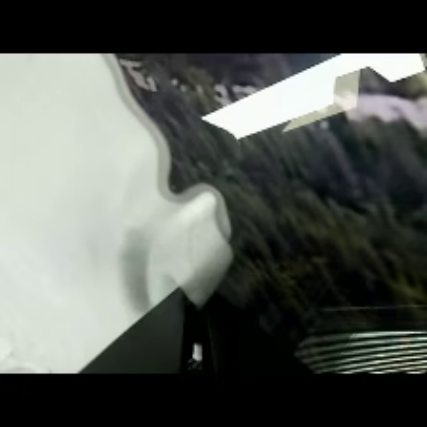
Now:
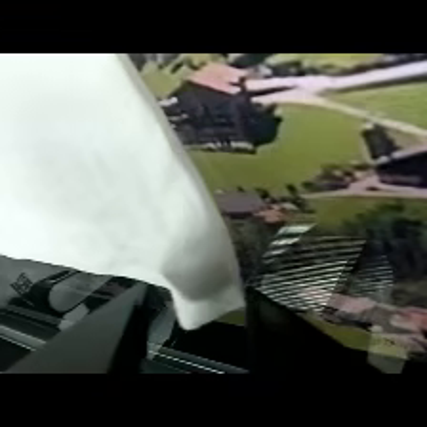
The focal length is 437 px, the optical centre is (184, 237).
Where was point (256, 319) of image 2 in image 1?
on the gripper
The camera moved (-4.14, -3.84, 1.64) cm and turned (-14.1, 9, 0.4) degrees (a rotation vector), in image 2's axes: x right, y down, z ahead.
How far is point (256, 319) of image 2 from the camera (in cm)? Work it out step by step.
Same point in image 1: it moves with the camera, so can't triangulate
Estimated depth ~ 15.0 cm
